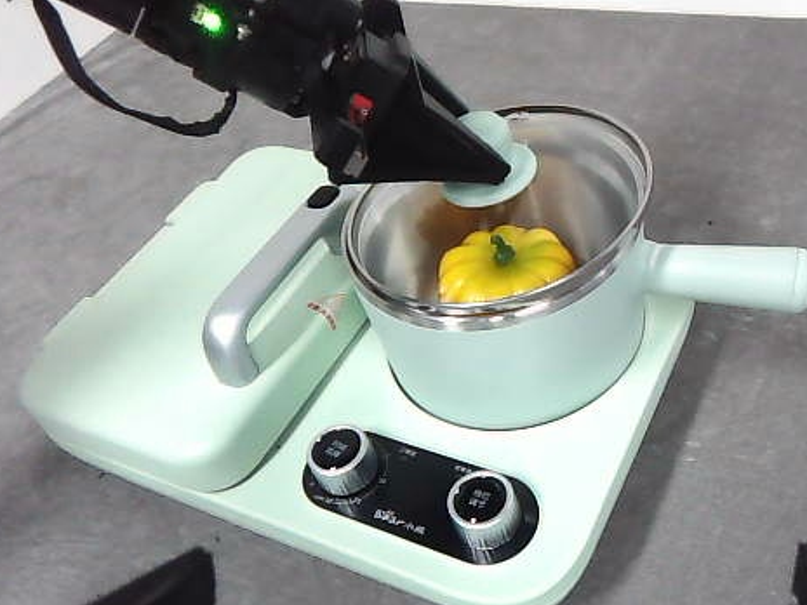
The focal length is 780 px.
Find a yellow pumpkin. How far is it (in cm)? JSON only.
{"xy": [510, 259], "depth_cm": 42.6}
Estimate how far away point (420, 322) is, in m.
0.366
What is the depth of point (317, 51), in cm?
32.0
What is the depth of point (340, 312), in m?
0.463
